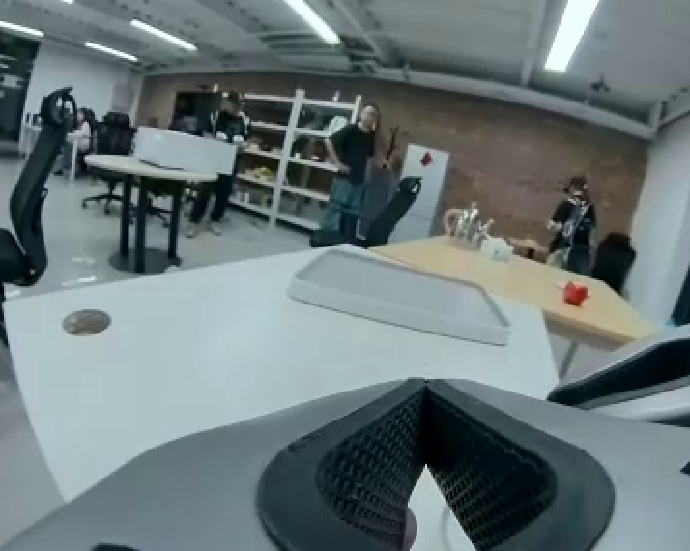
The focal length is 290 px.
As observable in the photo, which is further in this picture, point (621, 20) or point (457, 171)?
point (457, 171)

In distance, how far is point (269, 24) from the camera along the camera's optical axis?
11.407 feet

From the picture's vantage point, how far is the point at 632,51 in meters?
1.354

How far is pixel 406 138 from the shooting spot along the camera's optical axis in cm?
380.5

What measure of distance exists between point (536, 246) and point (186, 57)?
7466mm

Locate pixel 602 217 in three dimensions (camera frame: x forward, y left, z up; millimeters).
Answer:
(2785, -3272, 681)

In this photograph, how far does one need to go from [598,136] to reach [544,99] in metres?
0.942

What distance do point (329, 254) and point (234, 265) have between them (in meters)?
0.218

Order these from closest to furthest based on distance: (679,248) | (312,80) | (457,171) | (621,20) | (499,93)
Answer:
(621,20) < (679,248) < (499,93) < (457,171) < (312,80)

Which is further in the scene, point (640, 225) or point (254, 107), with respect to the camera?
point (254, 107)

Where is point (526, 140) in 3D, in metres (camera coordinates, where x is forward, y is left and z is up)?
(3.048, -2.311, 1.762)

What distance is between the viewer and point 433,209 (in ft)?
10.767

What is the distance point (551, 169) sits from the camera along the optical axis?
2977 mm

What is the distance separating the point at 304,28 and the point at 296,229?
9.628 ft

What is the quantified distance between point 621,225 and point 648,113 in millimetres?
1609

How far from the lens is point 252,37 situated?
378.4cm

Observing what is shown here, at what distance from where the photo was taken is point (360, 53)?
344.1 centimetres

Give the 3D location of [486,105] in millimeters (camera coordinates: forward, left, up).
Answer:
(3187, -1809, 2292)

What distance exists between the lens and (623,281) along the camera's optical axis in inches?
100.01

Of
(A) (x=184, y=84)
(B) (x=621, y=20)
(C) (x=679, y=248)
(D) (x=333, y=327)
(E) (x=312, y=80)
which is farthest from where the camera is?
(A) (x=184, y=84)

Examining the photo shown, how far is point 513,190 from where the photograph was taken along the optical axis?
3.283 meters

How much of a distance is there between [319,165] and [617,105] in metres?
4.196

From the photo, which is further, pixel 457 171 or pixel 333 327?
pixel 457 171
